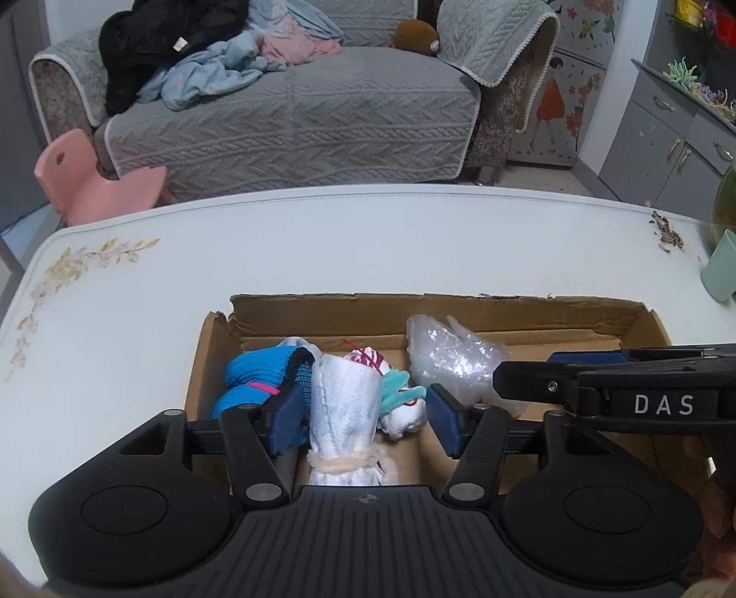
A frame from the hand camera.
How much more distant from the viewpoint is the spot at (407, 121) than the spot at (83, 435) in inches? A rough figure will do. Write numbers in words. Twenty-seven inches
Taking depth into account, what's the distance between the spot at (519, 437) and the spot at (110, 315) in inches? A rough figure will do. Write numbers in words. Twelve inches
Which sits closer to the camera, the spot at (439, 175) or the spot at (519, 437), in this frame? The spot at (519, 437)
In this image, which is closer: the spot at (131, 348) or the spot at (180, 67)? The spot at (131, 348)
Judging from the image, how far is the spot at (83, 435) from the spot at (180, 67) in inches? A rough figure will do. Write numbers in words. Thirty-nine inches
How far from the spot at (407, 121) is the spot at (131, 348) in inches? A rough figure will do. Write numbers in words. Thirty-six inches
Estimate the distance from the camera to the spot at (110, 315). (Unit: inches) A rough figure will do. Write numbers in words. Nine inches
